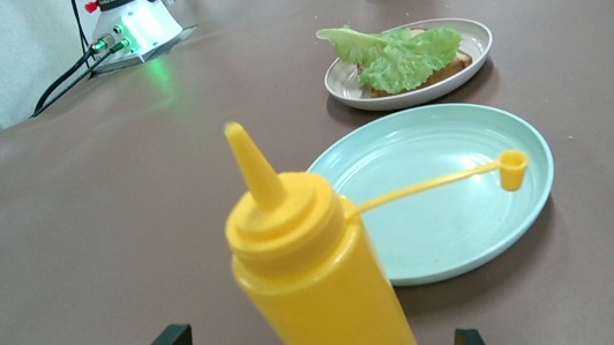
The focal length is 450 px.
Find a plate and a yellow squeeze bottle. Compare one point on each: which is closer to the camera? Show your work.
Plate: at (432, 235), depth ≈ 31.4 cm
Yellow squeeze bottle: at (306, 265), depth ≈ 13.5 cm
Compare the depths: 13.5 < 31.4
Answer: yellow squeeze bottle
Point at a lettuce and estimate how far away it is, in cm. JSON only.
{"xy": [396, 60], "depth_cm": 47.9}
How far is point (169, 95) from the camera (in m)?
0.750
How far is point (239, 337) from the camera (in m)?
0.302
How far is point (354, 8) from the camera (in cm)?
82.3
